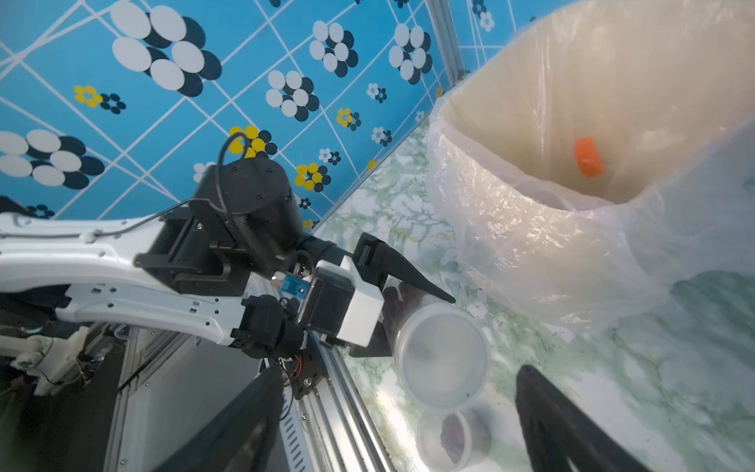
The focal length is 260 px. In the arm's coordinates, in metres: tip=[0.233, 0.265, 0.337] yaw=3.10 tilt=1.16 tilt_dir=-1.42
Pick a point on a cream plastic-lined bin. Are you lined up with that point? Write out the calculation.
Cream plastic-lined bin: pixel (633, 74)
Going straight down, the gripper lands at: (441, 404)
Gap right in the image ≈ 0.210 m
Gap up in the image ≈ 0.258 m
Image right, in the arm's axes = (cos(yaw), sin(yaw)) = (cos(3.10), sin(3.10)) = (-0.999, 0.042)
Image up, in the arm's axes = (-sin(yaw), cos(yaw)) = (-0.042, -0.999)
Move = gap right × image right + gap up × image up = 0.210 × (-0.999, 0.042) + 0.258 × (-0.042, -0.999) = (-0.221, -0.249) m
Goal = tip + move = (0.233, 0.265) + (-0.221, -0.249) = (0.012, 0.016) m
Distance to move = √((-0.221)² + (-0.249)²) = 0.333 m
Lined up (within 0.02 m)? 0.333 ≥ 0.02, so no
